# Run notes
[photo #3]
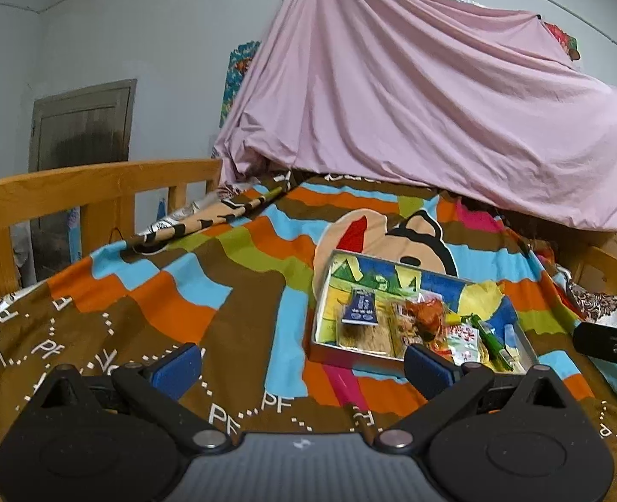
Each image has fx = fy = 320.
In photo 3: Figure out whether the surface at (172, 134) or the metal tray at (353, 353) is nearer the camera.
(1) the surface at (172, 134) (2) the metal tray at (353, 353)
2
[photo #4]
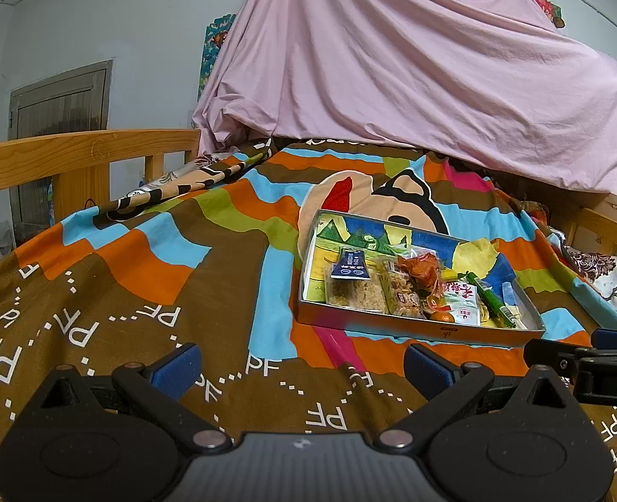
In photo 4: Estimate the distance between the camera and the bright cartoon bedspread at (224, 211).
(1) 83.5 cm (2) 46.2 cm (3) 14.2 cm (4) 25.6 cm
2
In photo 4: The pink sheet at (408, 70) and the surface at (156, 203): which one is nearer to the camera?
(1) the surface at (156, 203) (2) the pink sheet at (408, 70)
1
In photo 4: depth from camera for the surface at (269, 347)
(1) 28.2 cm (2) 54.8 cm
1
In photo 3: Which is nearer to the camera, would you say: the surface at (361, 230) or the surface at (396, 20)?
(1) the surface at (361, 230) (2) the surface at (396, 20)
1
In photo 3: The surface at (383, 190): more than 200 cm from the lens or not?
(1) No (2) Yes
1
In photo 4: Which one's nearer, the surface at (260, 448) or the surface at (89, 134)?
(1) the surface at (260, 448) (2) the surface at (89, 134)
1
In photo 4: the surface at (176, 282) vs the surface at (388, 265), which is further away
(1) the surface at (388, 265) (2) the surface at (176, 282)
1
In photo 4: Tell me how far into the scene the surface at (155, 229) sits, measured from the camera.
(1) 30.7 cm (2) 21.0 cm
1
